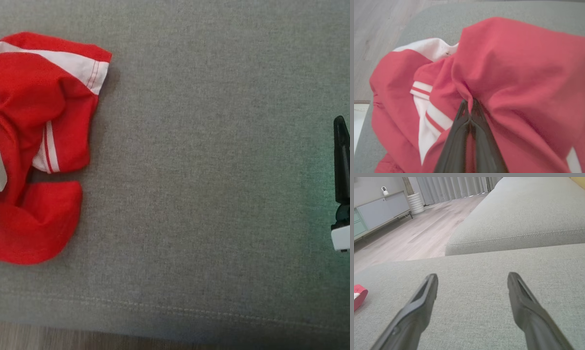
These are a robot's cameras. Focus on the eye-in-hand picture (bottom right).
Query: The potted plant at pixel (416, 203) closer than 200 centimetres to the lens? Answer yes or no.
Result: No.
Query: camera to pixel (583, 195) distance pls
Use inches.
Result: The camera is 25.6 inches from pixel (583, 195).
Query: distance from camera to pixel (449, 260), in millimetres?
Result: 414 millimetres, roughly.
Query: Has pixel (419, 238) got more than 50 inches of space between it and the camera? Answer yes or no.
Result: Yes.
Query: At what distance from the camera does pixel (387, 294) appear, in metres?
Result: I'd estimate 0.335 metres.
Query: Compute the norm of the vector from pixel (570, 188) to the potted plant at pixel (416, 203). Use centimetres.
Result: About 313.0 centimetres apart.
